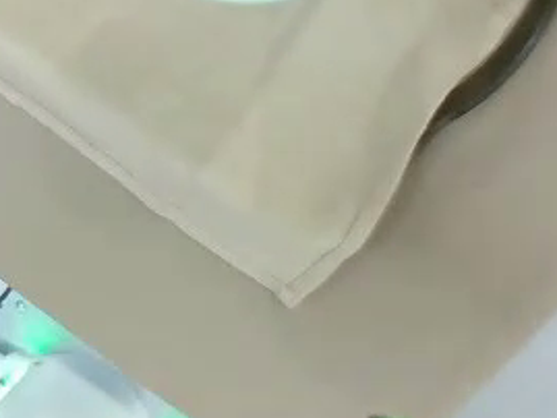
[request] What is the distance between the point at 547,158 and the point at 342,19, measured point to point, in meters? A rough figure will do. Leave out the unit.
[reply] 0.12
[request] Distance from camera to the point at 309,174: does it exceed 0.5 m? (Y/N)
[reply] N
[request] Estimate how far the point at 139,145 lies from the point at 309,174 in the physical scene. I need it in meters. A rough figure will do. Leave out the unit.
[reply] 0.09
[request] What's the as-the-crow-flies distance from the point at 326,38 to the point at 512,408, in meters? A rough figure will do. Leave out the unit.
[reply] 1.29
[request] Compute the depth of the point at 326,38 in camera coordinates. I need it in meters. A rough figure will do. Leave out the unit.
[reply] 0.35
[request] Work out whether the point at 342,19 or the point at 13,147 is the more distant one.
[reply] point at 13,147
